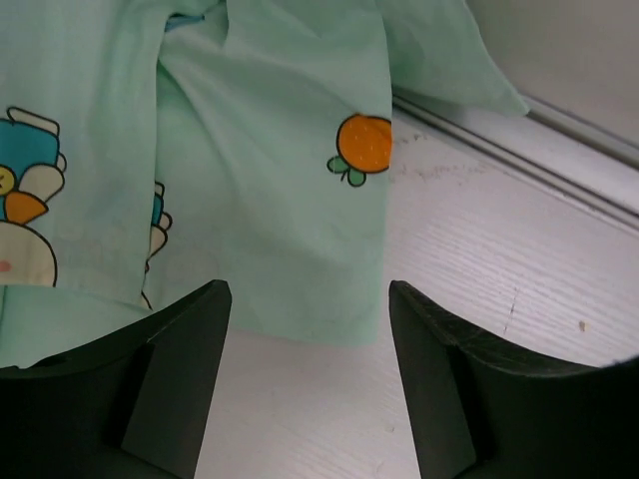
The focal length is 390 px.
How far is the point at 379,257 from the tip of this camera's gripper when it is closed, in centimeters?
6.6

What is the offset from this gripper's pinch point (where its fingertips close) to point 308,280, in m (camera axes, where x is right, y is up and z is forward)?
(-0.002, -0.003, 0.057)

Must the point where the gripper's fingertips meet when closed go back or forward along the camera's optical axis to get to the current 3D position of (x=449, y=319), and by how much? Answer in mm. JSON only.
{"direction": "back", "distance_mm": 49}

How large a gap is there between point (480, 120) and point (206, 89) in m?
0.15

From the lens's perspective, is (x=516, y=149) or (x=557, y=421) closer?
(x=557, y=421)

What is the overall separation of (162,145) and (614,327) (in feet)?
0.84

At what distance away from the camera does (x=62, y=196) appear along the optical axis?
0.21 meters

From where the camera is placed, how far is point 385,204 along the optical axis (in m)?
0.20

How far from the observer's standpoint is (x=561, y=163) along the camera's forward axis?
0.20 m

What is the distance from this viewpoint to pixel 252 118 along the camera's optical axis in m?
0.21

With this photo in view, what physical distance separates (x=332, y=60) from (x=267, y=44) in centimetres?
3.7

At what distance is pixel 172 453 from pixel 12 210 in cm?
17.8

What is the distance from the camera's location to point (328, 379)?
0.671 feet

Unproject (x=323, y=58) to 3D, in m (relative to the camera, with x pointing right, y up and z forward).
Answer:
(0.001, 0.099, 0.207)

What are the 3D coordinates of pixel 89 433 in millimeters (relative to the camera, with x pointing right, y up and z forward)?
(-37, -30, 62)

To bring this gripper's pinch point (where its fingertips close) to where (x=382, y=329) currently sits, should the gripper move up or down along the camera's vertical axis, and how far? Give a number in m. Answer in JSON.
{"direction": "down", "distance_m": 0.028}

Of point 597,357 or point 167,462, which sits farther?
point 597,357

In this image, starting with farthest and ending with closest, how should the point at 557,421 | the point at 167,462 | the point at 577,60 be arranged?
1. the point at 577,60
2. the point at 167,462
3. the point at 557,421

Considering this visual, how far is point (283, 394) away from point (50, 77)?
0.21 metres

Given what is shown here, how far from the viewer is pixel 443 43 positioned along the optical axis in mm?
180

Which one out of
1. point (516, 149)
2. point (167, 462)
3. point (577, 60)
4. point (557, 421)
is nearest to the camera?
point (557, 421)

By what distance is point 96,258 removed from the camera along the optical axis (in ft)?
0.69

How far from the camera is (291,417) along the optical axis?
205 mm

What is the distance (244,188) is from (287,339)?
0.275ft

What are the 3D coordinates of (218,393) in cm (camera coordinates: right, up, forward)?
(-5.6, -7.9, 20.8)

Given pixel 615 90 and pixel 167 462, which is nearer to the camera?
pixel 167 462

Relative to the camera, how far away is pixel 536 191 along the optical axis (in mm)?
201
